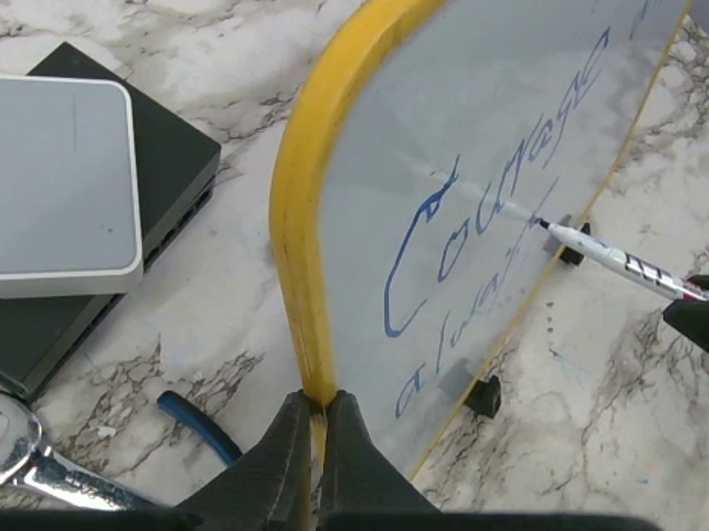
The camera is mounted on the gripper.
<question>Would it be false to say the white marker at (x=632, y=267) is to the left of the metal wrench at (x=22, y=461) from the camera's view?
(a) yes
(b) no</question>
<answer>(a)</answer>
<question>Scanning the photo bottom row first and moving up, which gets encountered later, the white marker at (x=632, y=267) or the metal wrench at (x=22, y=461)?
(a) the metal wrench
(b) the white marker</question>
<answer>(b)</answer>
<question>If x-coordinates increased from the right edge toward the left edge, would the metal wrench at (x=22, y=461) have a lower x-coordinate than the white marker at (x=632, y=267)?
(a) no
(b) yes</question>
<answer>(a)</answer>
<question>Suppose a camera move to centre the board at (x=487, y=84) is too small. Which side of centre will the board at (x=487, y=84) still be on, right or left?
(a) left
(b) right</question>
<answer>(b)</answer>
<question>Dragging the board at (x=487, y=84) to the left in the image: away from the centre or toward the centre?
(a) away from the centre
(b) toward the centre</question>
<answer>(b)</answer>
